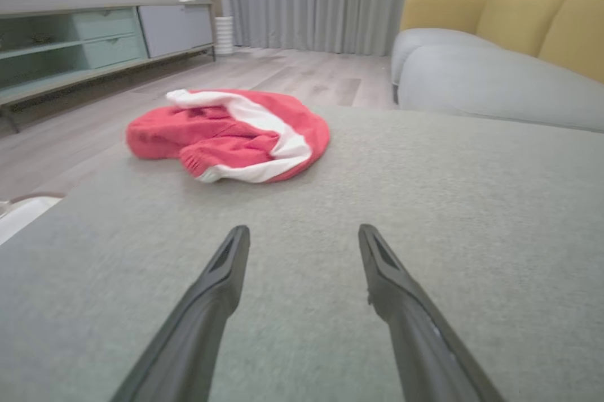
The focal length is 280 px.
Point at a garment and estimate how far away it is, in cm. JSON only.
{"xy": [241, 139], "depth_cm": 27.0}
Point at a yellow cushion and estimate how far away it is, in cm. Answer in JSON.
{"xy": [586, 52], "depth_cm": 96.5}
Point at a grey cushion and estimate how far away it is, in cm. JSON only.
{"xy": [471, 81], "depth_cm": 68.4}
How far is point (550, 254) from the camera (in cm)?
18.0
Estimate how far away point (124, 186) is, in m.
0.257
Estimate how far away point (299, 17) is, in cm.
324.5
